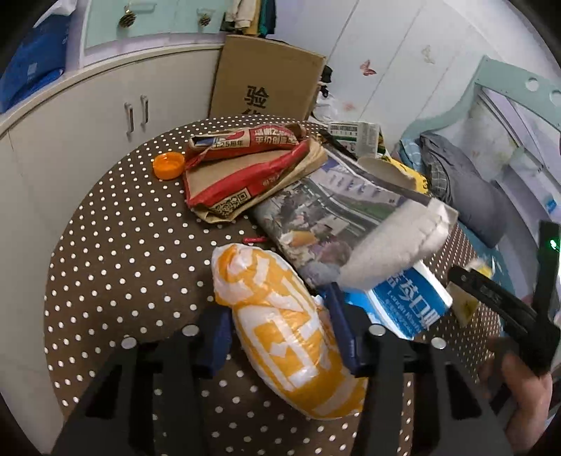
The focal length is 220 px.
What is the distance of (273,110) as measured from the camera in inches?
34.45

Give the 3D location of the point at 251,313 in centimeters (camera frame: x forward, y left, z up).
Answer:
(9.2, 1.4, -3.6)

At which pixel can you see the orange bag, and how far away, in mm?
[284,337], 86 mm

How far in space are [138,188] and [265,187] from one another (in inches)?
4.84

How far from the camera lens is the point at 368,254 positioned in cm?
12.2

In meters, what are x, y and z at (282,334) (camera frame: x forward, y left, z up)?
(0.087, 0.000, -0.043)

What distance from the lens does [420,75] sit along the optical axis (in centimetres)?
100.3

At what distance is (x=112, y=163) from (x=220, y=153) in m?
0.56

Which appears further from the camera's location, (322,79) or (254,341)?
(322,79)

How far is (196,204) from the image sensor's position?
5.64 inches

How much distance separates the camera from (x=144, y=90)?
1.427ft

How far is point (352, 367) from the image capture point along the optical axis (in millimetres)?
63

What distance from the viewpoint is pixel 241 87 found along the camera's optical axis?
2.620 feet

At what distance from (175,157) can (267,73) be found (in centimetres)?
82.9

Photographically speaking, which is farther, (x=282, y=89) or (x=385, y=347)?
(x=282, y=89)

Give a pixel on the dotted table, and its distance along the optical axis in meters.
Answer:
(116, 253), 0.125 meters

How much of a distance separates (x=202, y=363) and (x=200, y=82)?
1.00 meters

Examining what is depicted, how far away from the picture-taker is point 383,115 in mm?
1346

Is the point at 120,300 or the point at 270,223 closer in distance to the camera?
the point at 120,300
